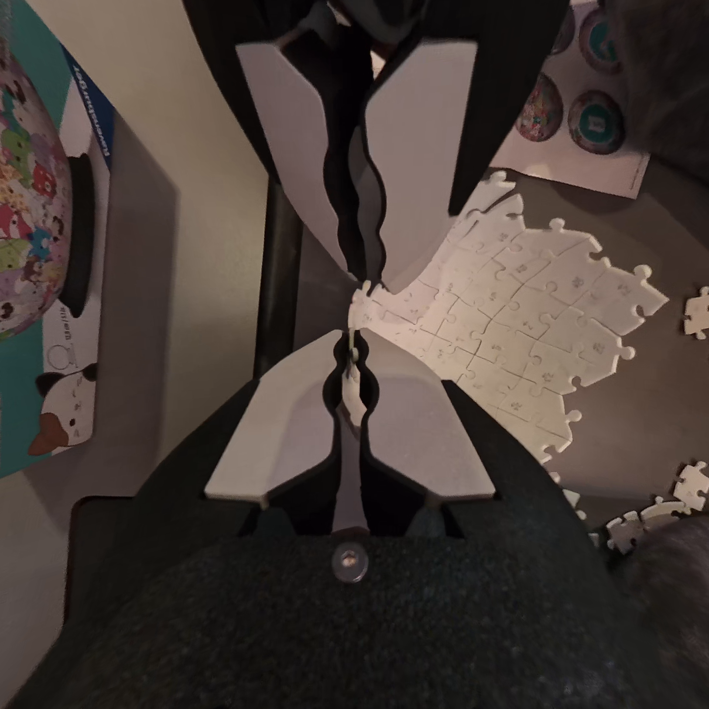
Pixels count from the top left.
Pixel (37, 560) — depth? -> Approximately 17.2 centimetres
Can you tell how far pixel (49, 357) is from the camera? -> Approximately 14.0 centimetres
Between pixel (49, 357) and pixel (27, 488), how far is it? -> Approximately 9.2 centimetres
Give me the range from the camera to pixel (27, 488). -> Approximately 17.0 centimetres
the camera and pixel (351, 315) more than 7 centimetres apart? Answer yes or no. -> Yes
